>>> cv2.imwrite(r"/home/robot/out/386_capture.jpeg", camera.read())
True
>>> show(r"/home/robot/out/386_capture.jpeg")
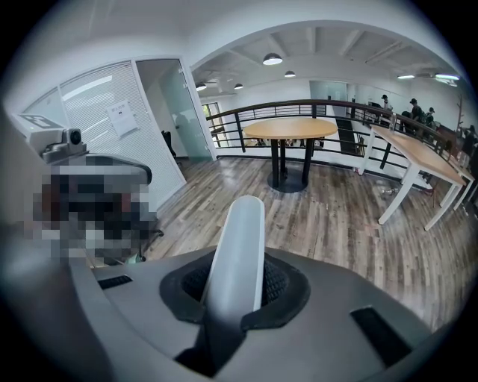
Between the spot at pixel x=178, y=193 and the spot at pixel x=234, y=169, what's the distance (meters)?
1.10 m
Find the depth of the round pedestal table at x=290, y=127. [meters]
0.89 m
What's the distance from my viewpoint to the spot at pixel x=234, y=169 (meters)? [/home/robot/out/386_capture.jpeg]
2.04 m
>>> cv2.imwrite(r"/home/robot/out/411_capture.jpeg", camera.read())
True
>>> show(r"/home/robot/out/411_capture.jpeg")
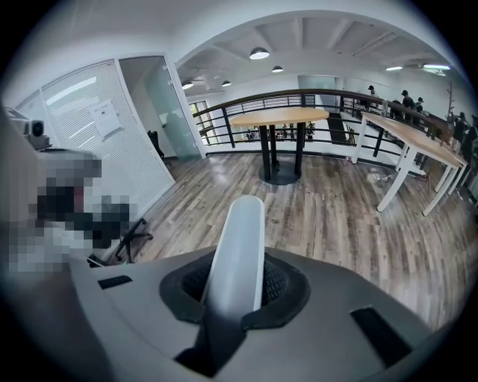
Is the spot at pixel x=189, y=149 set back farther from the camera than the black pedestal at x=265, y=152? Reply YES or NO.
YES
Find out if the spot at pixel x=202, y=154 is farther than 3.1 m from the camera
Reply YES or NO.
NO
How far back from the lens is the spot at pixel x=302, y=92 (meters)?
1.12 m
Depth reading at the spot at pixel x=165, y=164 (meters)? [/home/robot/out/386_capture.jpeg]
1.69 m
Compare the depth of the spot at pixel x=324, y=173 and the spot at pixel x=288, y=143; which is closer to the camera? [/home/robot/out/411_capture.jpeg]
the spot at pixel x=324, y=173
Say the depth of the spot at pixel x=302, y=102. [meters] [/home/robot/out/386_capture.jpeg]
1.24 m
